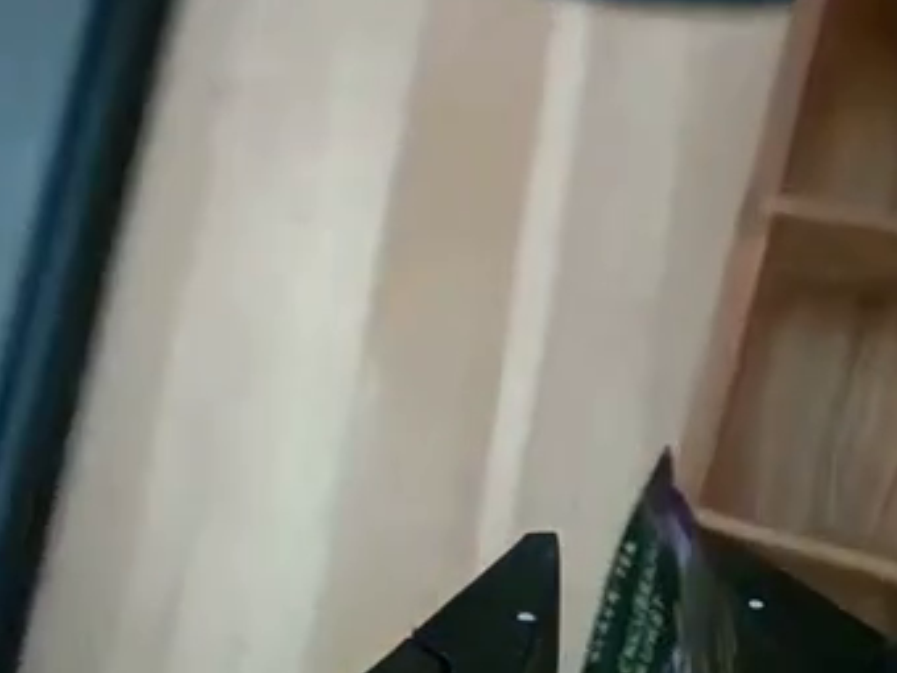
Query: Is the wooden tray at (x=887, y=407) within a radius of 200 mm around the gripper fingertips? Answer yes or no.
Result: yes
